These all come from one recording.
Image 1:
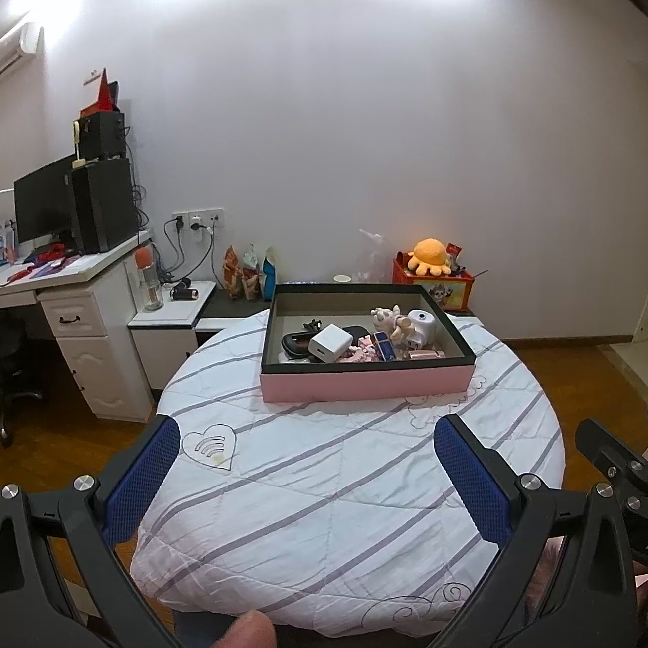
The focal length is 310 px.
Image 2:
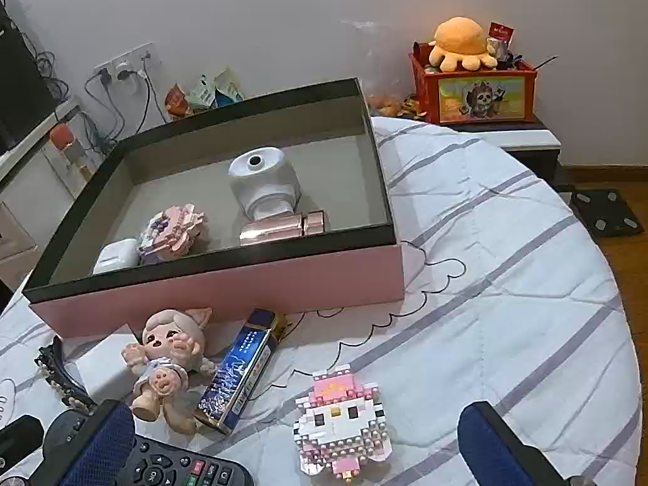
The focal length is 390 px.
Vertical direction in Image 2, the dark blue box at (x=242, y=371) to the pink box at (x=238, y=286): up.
